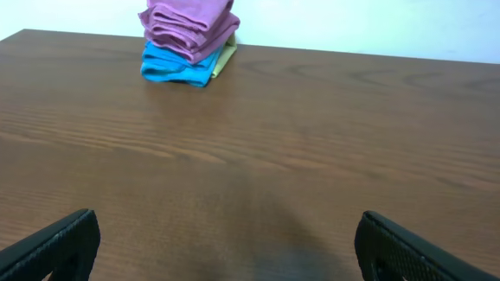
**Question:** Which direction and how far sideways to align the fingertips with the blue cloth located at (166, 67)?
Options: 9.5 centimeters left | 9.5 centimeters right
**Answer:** 9.5 centimeters left

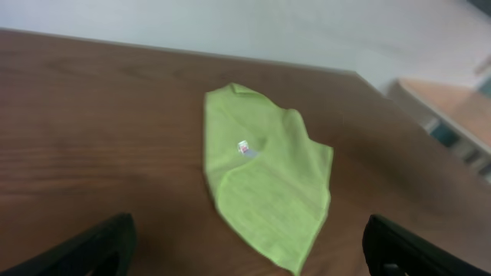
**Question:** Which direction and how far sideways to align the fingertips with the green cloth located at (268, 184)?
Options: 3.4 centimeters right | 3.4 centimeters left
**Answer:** 3.4 centimeters right

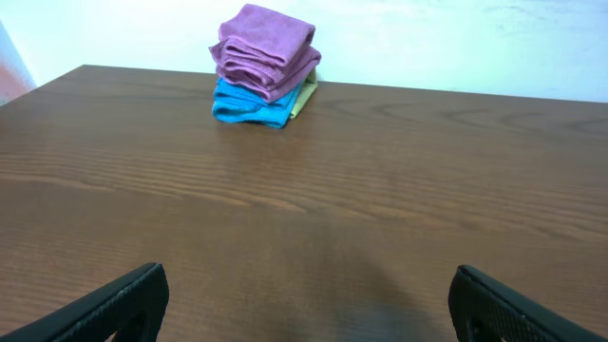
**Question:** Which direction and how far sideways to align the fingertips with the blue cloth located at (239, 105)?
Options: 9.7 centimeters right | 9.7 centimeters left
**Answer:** 9.7 centimeters left

